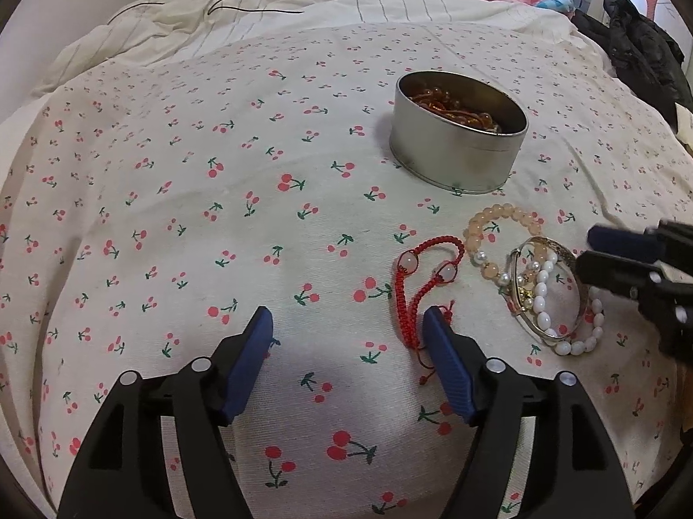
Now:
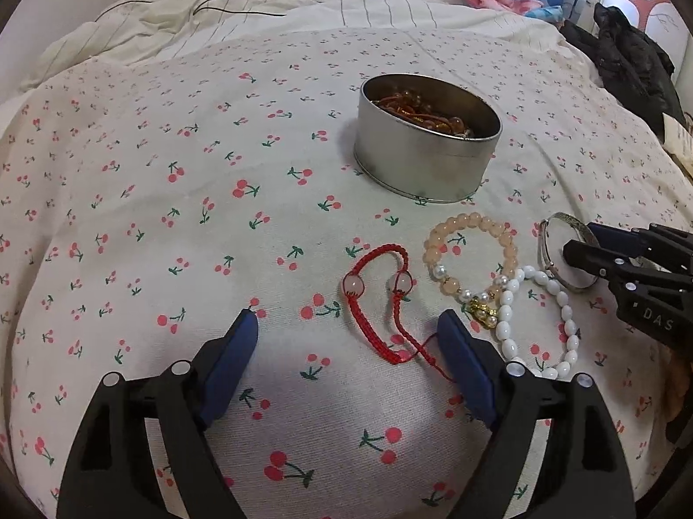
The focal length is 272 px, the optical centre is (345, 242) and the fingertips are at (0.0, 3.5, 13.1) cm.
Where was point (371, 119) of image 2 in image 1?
[407, 115]
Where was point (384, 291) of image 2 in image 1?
[431, 274]
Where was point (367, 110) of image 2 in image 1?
[403, 106]
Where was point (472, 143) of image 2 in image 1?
[502, 138]
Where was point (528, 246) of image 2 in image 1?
[555, 233]
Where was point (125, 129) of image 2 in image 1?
[153, 128]
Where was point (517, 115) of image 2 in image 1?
[538, 109]
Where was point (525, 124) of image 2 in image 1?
[545, 117]
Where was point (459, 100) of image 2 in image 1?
[486, 96]
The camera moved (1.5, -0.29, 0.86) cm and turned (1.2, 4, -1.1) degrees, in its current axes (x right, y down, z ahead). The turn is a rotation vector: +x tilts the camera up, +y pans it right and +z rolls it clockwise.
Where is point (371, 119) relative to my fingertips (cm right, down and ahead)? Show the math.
Same point in image 1: (407, 115)
Lens distortion: too large to triangulate
Depth by eye ≈ 14.4 cm
Right of the camera ≈ 1.5 cm
Down from the camera ≈ -7.1 cm
From the fingertips = (right, down, depth) - fingertips = (1.5, -7.1, 14.4) - (0.0, 3.5, 13.1) = (1.5, -10.6, 1.3) cm
Is that point where the fingertips would close? no
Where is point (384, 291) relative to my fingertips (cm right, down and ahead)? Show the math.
Same point in image 1: (431, 274)
Lens distortion: too large to triangulate
Depth by eye ≈ 12.5 cm
Right of the camera = (x - centre x) * depth / focal length = (384 - 345) * 12.5 / 272 = 1.8 cm
Down from the camera = (y - centre y) * depth / focal length = (291 - 242) * 12.5 / 272 = 2.3 cm
From the fingertips = (right, down, depth) - fingertips = (1.8, 2.3, 12.5) - (0.0, 3.5, 13.1) = (1.8, -1.2, -0.6) cm
Is that point where the fingertips would close? maybe
